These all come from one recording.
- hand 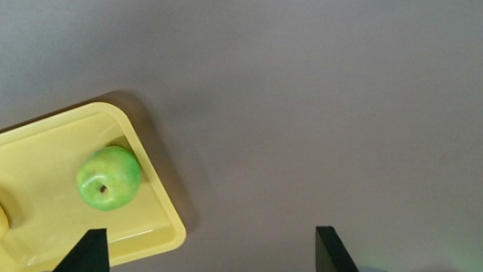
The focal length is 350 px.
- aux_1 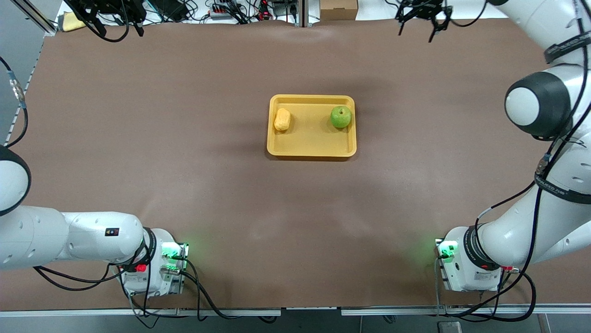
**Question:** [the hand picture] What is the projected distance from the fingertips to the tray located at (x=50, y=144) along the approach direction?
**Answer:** 331 millimeters

